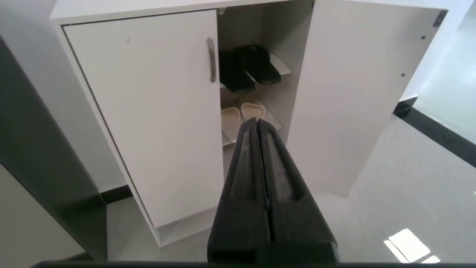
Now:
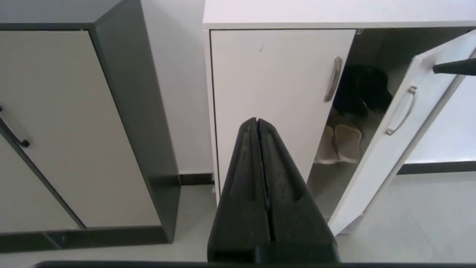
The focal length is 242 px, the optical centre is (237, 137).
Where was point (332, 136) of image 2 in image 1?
[240, 116]
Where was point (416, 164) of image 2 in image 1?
hidden
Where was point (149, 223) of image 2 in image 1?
[71, 254]
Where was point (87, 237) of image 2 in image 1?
out of view
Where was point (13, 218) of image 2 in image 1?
out of view
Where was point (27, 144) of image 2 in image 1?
out of view
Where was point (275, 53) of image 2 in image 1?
[144, 42]
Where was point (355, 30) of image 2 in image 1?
[216, 10]
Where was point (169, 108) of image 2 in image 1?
[65, 124]
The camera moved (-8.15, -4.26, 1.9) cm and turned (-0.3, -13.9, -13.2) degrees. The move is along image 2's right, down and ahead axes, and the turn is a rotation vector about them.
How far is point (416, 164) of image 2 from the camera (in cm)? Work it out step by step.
In image 1: hidden, so can't triangulate
Depth ≈ 106.6 cm
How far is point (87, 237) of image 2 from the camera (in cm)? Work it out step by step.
In image 1: out of view, so can't triangulate
Depth ≈ 83.6 cm
